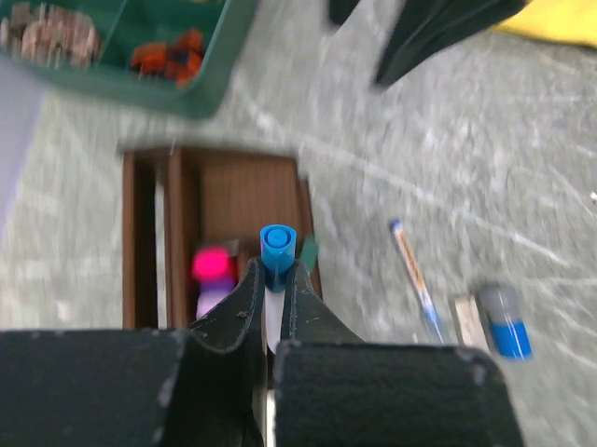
closest to cam between the spot at pixel [90, 244] and the spot at pixel [239, 271]? The spot at pixel [239, 271].
depth of the spot at pixel [284, 189]
Give it in millimeters. 303 mm.
Kindly provide the distance between the spot at pixel [239, 271] and the spot at pixel [69, 85]. Give it in millimeters. 304 mm.
Where along the depth axis is the spot at pixel [367, 135], counting from the camera (millimeters)? 407 mm.
Tell me the distance from the viewpoint to the spot at pixel [385, 236]. Give it in millimeters. 380 mm.
Estimate the camera's range to the spot at pixel [69, 85]. Give it in millimeters. 394 mm.
Find the real distance, not the image one, between the spot at pixel [502, 232] and the spot at pixel [367, 135]. Give it in millimeters. 175 mm.
